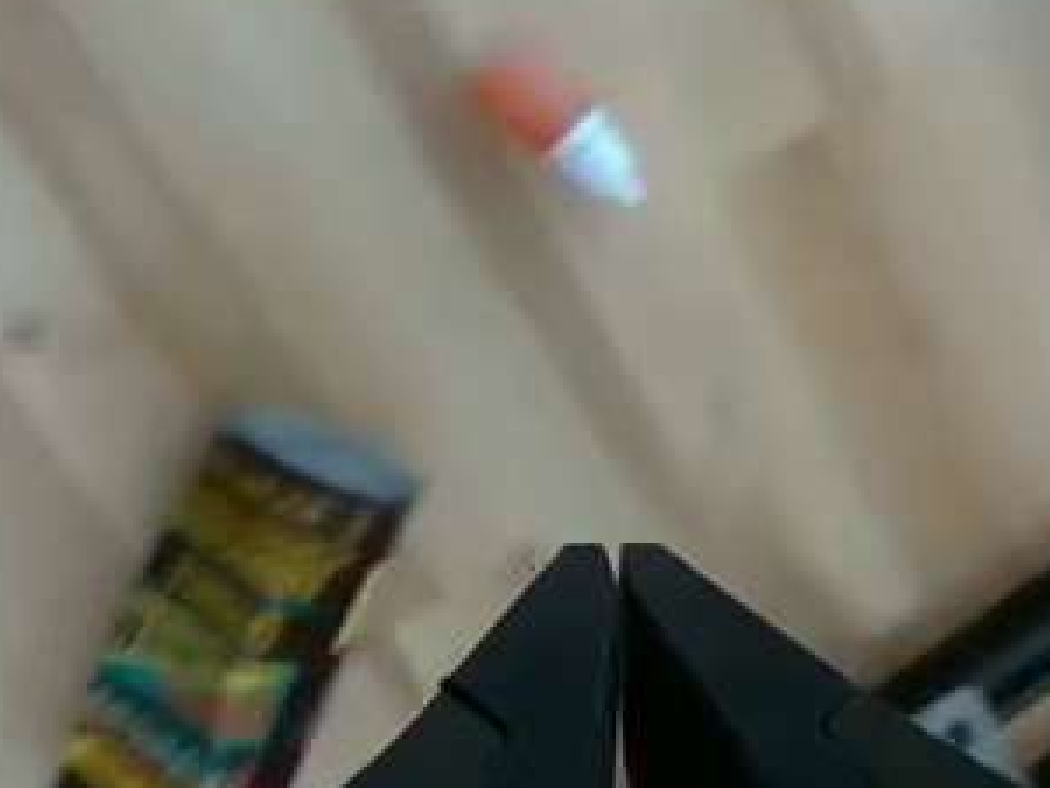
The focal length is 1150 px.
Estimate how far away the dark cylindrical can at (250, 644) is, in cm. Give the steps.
Real size ≈ 4.7 cm
Edge pixels: (132, 593), (328, 678)
Size in pixels = √((328 − 132)² + (678 − 593)²) = 214 px
Depth = focal length × real size ÷ size in pixels = 1150 × 4.7 ÷ 214 = 25.3 cm
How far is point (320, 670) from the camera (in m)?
0.253
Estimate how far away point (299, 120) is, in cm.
27.3
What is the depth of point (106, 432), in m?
0.273
